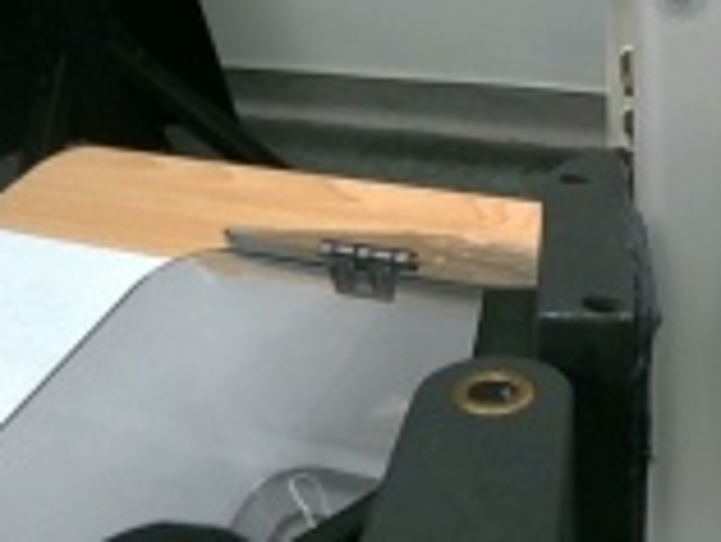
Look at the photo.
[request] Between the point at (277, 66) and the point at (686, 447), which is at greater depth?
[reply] The point at (277, 66)
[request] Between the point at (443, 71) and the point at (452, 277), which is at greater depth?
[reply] The point at (443, 71)
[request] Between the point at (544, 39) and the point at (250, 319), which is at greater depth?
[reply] The point at (544, 39)
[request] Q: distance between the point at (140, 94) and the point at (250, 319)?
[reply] 1.34 m
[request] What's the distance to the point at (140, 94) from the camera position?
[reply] 1.60 m
